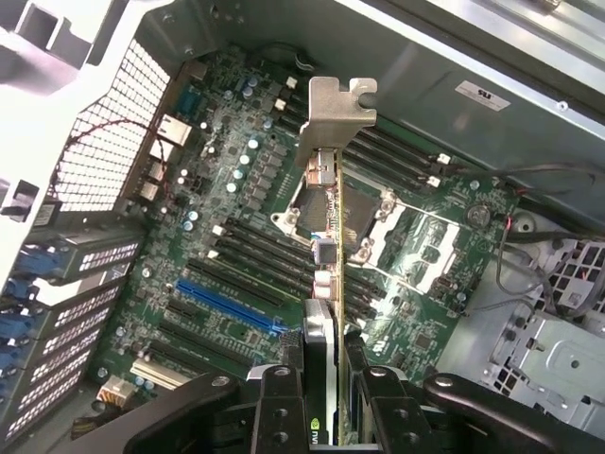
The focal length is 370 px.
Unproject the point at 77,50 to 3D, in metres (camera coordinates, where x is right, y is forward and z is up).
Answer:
(-0.191, 0.314, 0.155)

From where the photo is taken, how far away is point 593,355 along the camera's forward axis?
0.260 meters

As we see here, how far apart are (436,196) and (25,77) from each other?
1.247 ft

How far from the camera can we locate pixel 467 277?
1.098 feet

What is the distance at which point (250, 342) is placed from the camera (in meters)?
0.333

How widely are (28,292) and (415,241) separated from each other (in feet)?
0.941

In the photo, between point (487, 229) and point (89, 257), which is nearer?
point (89, 257)

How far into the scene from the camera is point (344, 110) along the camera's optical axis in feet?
0.400

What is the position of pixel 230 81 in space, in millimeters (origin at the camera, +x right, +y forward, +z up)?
(-61, 318, 129)

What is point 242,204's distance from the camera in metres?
0.324

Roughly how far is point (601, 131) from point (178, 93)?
28.2cm

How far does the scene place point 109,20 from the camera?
0.185 metres

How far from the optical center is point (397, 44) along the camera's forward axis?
0.208 m

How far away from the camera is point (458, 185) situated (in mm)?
329

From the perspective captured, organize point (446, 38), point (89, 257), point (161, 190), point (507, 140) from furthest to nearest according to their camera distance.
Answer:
1. point (161, 190)
2. point (507, 140)
3. point (89, 257)
4. point (446, 38)

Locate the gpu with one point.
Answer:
[326,241]

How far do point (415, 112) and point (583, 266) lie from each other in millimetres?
199

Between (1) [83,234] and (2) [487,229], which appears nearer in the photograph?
(1) [83,234]

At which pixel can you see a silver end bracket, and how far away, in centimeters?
(336,112), 12.2 centimeters
